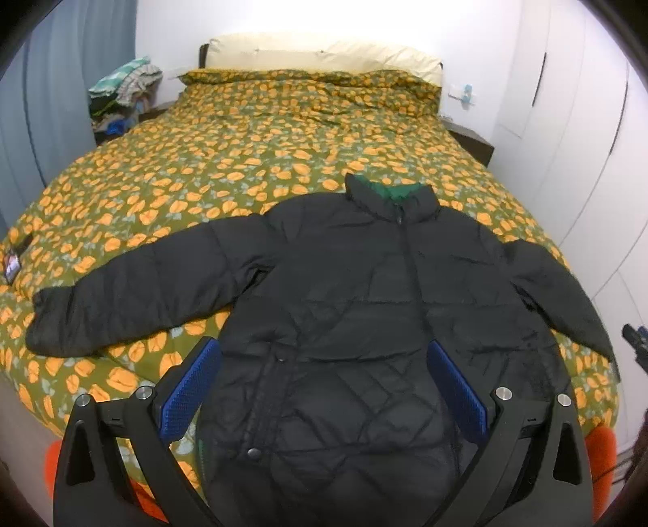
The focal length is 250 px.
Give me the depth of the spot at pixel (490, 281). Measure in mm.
Its depth is about 359 mm.
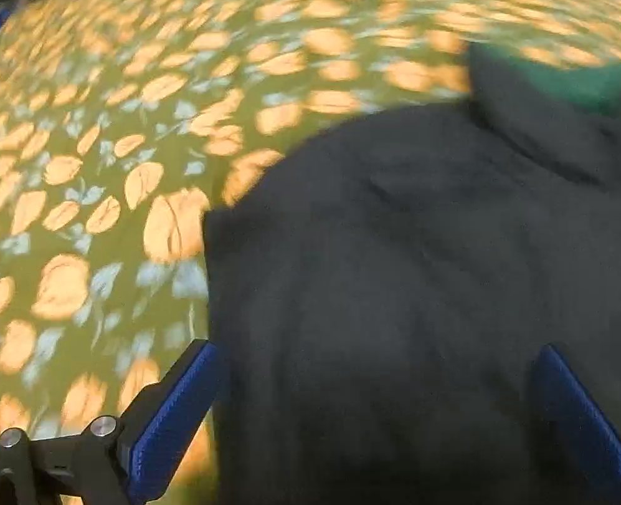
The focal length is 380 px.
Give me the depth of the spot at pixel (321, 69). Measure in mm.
Its depth is about 307 mm.
